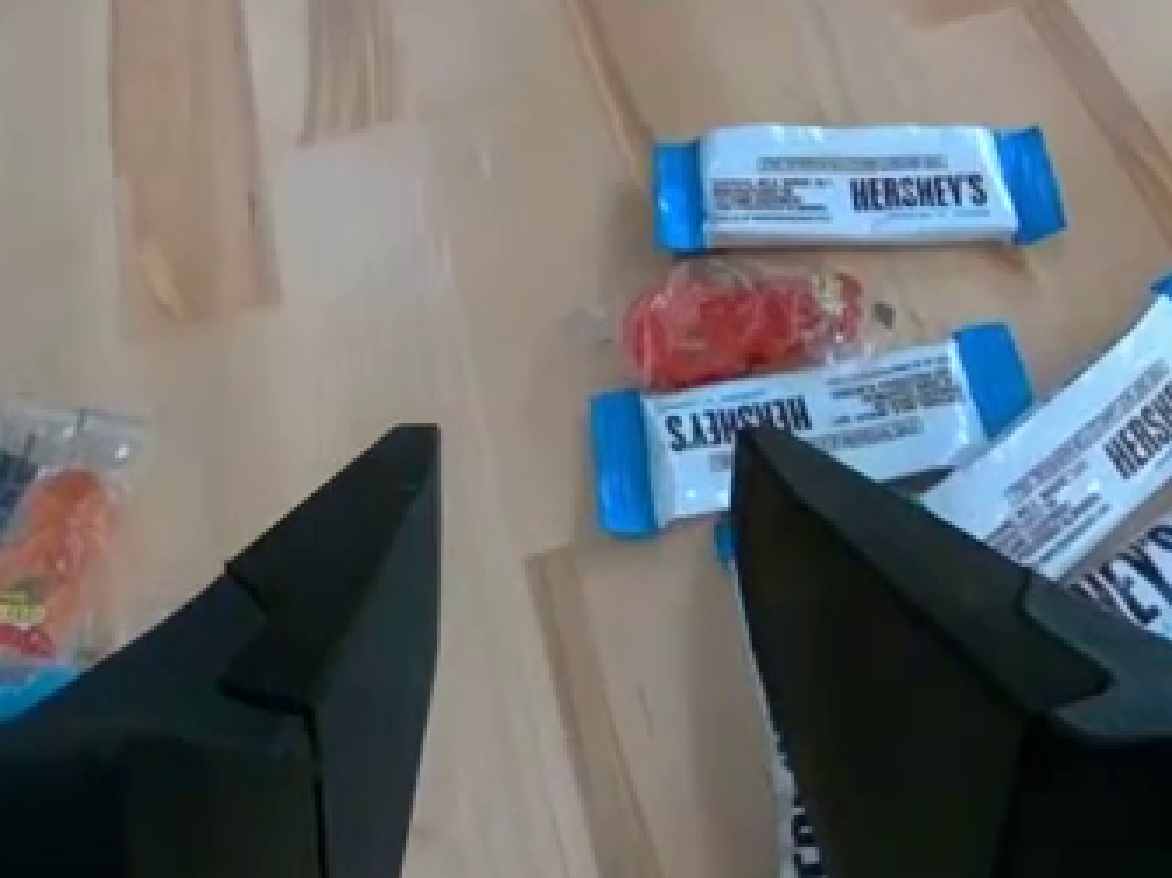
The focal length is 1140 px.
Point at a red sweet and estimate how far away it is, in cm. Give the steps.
Pixel: (746, 320)
Opposite edges: (620, 330), (869, 330)
Apparent size = 869 − 620 = 249 px
True size ≈ 5.5 cm
Distance from the camera = focal length × true size / apparent size = 1140 × 5.5 / 249 = 25.2 cm
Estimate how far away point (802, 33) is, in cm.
30.6
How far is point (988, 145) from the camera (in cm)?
27.0
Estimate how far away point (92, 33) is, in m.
0.347
